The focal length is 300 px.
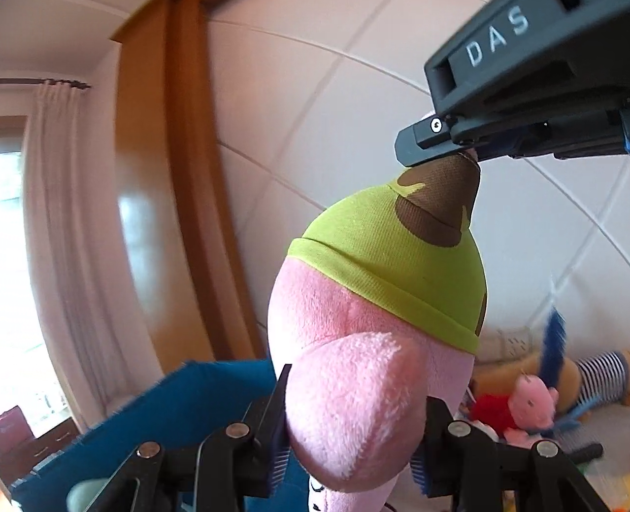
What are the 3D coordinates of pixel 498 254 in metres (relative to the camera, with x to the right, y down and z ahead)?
(0.462, -0.017, 0.670)

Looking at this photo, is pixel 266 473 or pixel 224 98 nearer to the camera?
pixel 266 473

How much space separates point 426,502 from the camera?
12.29 inches

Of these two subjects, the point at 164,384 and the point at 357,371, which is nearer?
the point at 357,371

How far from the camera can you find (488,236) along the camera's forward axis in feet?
2.219

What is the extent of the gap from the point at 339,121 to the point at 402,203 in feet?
2.470

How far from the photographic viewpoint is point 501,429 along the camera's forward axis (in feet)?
1.416

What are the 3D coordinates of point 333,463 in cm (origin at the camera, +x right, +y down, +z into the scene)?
(0.4, 5.5, 6.7)

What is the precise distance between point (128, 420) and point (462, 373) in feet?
1.970

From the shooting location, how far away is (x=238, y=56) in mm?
861

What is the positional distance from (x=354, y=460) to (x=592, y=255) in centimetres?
88.4

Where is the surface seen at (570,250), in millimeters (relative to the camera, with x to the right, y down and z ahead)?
(662, -41, 588)

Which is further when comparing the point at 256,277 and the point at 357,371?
the point at 256,277

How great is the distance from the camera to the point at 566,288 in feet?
1.966

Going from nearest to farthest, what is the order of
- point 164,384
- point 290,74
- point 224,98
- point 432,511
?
point 432,511
point 164,384
point 290,74
point 224,98

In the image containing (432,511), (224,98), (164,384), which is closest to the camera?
(432,511)

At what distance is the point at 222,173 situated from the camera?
88.4 cm

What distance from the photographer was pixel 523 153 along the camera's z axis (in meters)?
0.102

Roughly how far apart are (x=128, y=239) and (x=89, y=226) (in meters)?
0.694

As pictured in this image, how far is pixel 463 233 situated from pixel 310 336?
7.5 centimetres

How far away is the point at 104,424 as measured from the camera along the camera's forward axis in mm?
392

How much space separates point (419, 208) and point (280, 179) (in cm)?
79.0

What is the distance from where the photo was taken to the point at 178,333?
88.5cm
